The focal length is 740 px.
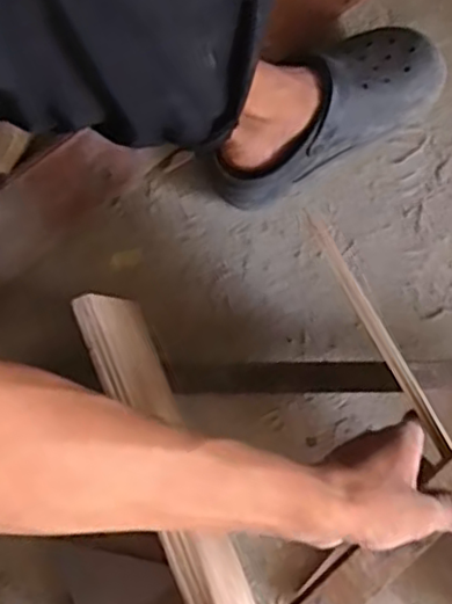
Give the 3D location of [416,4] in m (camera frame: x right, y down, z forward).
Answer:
(0.225, -0.352, 0.837)

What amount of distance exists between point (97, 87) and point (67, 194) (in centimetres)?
32.1

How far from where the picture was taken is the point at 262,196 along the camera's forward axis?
0.751 metres

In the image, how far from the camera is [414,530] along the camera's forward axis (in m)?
0.450

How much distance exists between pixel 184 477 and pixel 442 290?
44.9 centimetres

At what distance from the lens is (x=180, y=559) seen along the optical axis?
55.9cm

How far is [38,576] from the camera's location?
30.13 inches

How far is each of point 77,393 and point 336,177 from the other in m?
0.483

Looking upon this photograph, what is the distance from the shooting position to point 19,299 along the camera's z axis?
748 mm

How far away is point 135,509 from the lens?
39.9 cm

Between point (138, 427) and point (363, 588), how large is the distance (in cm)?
21.9

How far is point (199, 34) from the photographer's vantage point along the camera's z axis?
0.535m

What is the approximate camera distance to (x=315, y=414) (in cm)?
73.2

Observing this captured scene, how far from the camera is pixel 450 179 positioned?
78.6 centimetres

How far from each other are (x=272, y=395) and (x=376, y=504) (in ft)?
0.960

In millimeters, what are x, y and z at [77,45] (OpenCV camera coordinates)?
(-86, -150, 431)

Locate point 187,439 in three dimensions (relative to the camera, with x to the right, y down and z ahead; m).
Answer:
(-0.019, 0.072, 0.404)
